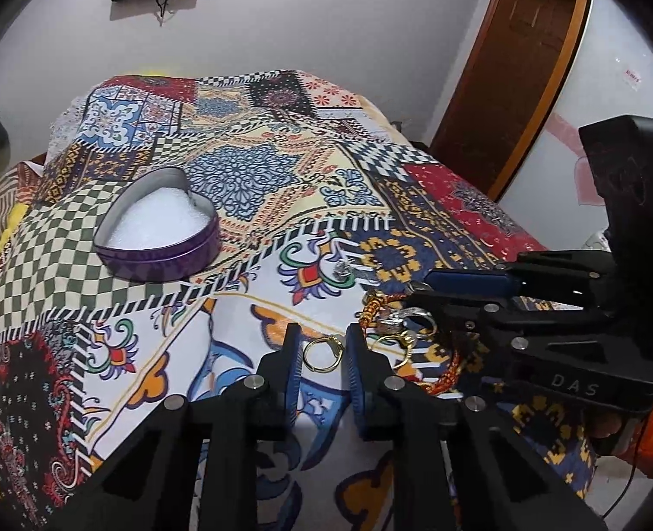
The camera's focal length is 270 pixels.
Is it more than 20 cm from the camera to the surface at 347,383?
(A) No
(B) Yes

A

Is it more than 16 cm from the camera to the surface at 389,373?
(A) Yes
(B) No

B

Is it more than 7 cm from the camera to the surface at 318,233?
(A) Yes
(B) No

A

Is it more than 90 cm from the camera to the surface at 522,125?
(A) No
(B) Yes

B

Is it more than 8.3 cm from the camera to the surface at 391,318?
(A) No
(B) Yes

B

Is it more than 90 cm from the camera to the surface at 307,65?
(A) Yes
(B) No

A

